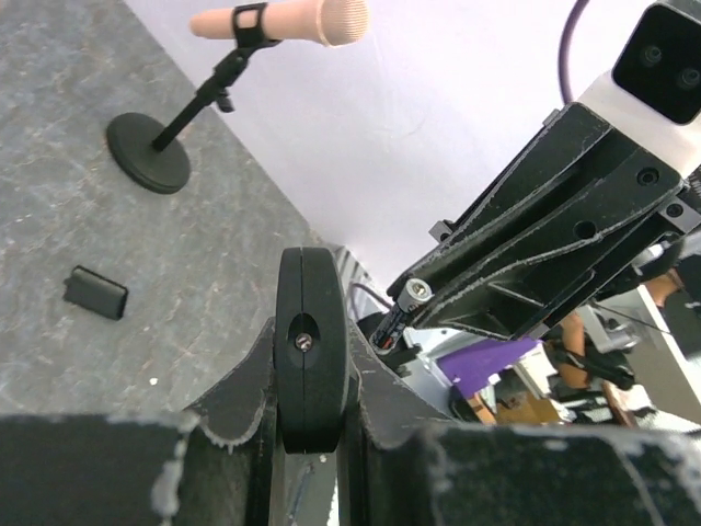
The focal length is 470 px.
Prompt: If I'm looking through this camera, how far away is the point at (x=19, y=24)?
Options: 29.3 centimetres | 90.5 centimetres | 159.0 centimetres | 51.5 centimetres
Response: 51.5 centimetres

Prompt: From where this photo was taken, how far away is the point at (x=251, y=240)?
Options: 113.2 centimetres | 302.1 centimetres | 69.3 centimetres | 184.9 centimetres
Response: 69.3 centimetres

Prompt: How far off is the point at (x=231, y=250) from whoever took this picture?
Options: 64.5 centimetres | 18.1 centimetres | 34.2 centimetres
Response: 64.5 centimetres

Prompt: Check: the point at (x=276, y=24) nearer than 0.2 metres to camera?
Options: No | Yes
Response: No

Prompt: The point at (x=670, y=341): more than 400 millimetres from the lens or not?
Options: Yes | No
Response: Yes

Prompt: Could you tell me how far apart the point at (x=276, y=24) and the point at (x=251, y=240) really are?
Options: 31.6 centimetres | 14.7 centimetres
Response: 31.6 centimetres

